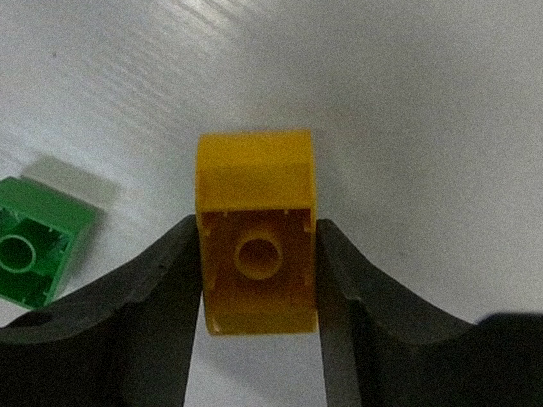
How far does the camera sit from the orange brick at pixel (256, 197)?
13.3 centimetres
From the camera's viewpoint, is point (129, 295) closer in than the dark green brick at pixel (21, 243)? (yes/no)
yes
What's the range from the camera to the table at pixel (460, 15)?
15.4 centimetres
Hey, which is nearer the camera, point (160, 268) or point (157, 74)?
point (160, 268)
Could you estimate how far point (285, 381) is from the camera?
19.9 centimetres
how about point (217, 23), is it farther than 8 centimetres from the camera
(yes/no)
yes
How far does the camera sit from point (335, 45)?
15.7 centimetres
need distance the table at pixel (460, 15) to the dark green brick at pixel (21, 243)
15.9 centimetres
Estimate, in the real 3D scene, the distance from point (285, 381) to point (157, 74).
12.3 centimetres
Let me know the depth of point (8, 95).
16.3 centimetres
